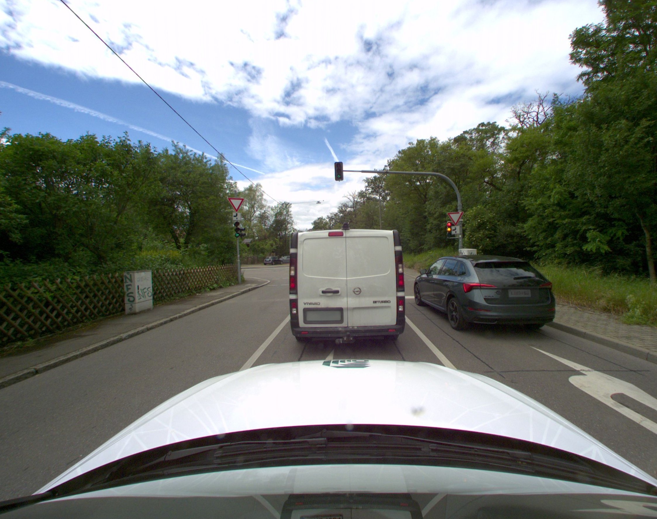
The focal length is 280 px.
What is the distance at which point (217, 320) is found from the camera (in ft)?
23.8

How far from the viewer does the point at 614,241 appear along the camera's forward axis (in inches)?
409

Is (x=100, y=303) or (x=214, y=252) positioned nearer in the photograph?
(x=100, y=303)

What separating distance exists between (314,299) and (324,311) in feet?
0.80

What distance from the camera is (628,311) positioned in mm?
5369

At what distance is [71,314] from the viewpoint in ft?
21.4

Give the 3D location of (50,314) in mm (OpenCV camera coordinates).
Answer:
(-5979, 1160, 6438)

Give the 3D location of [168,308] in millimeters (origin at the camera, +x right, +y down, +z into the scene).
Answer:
(-4617, 1385, 8484)

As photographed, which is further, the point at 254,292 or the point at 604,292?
the point at 254,292

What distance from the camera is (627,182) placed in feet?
31.2

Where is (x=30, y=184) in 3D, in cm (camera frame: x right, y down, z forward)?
(-639, -161, 636)

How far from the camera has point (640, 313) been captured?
5.20m

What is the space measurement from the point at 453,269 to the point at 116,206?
30.7ft

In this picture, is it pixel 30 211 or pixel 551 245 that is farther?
pixel 551 245

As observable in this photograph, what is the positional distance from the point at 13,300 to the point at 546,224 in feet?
58.6

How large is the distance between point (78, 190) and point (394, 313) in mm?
8293

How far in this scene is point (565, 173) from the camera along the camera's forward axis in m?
10.9

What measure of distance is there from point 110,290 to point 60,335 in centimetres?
150

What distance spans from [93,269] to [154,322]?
2.68 m

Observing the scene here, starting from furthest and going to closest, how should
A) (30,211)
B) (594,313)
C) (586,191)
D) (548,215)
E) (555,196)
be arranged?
(548,215) > (555,196) > (586,191) > (30,211) > (594,313)

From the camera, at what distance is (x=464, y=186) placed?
19751 millimetres

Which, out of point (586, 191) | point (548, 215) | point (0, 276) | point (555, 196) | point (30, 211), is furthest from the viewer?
point (548, 215)

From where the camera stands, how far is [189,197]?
50.2ft
